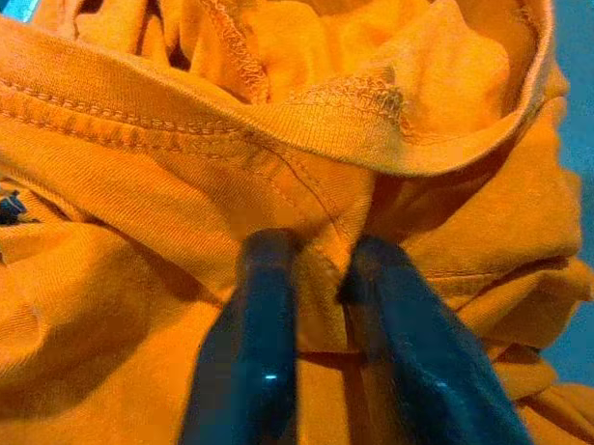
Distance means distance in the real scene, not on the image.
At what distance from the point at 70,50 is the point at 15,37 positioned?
0.011 metres

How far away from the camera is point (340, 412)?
3.83 inches

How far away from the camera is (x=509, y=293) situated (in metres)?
0.096

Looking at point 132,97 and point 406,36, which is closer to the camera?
point 132,97

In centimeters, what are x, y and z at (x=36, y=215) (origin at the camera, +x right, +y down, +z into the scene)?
(-6.7, -0.2, 9.9)

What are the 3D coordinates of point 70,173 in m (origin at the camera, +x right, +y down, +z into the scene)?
(-0.053, -0.011, 0.089)

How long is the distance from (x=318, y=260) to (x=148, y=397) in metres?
0.055

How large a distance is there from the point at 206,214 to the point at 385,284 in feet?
0.156

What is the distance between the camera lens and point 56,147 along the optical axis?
0.089 metres

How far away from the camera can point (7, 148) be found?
8.7 centimetres

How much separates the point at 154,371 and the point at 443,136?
0.314ft

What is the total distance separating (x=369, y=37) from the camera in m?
0.124

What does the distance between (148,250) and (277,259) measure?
44mm

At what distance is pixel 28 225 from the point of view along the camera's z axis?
9.5 cm

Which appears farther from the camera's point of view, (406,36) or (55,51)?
(406,36)

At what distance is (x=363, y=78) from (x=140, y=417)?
9.4 centimetres

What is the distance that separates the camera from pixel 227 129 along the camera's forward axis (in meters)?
0.084

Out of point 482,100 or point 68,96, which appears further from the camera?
point 482,100

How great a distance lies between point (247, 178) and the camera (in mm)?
90

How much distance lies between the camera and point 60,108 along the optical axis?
87 mm

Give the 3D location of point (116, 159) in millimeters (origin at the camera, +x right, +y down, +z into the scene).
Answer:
(-42, -15, 91)
